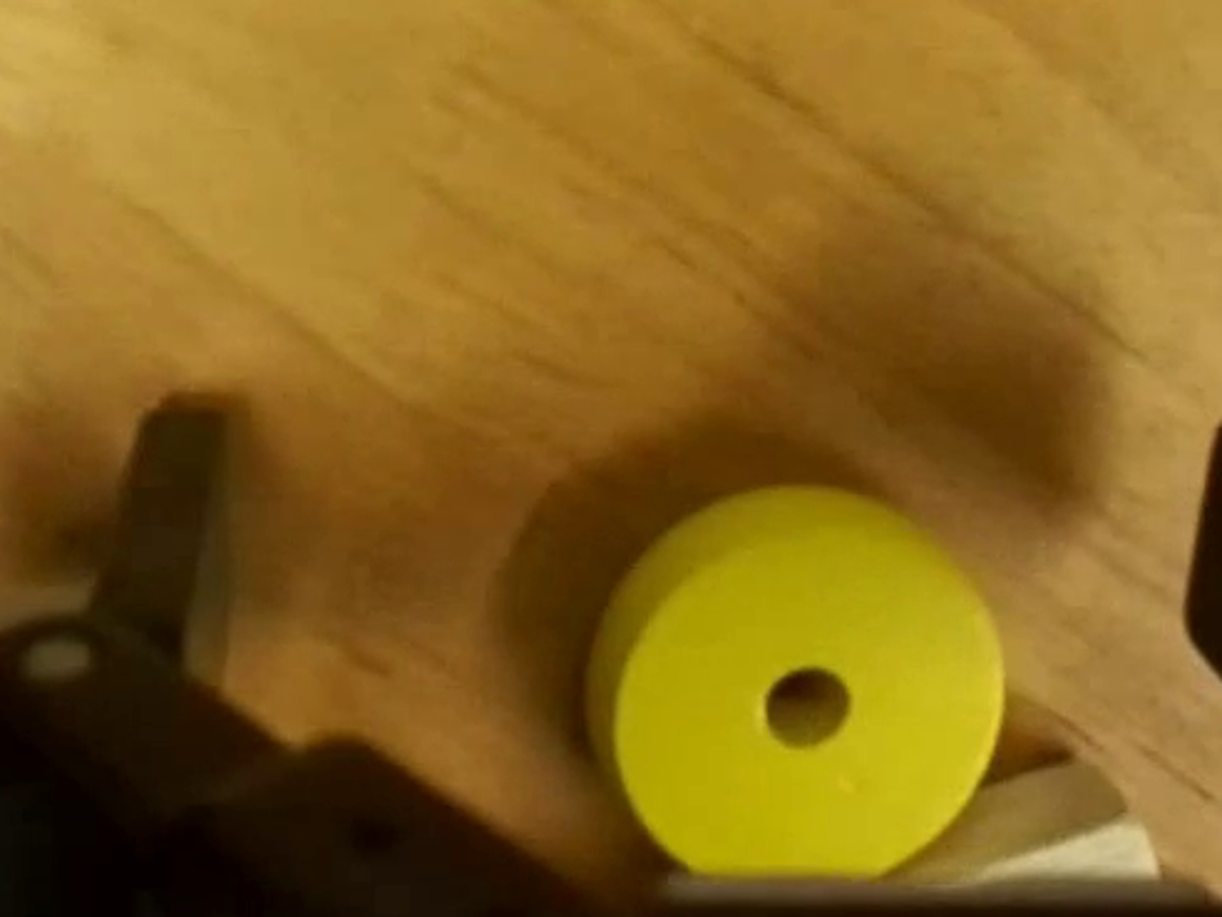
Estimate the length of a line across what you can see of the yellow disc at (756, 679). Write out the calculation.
True size ≈ 3.7 cm
Edges: (587, 677), (1004, 683)
Size in the image = √((1004 − 587)² + (683 − 677)²) = 417 px
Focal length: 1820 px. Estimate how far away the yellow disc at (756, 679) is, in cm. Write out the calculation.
Distance from the camera = focal length × true size / size in the image = 1820 × 3.7 / 417 = 16.1 cm
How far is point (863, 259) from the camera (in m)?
0.16
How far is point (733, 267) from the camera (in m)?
0.16
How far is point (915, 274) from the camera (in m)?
0.17
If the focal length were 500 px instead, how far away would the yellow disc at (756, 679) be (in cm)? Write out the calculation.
Distance from the camera = focal length × true size / size in the image = 500 × 3.7 / 417 = 4.4 cm
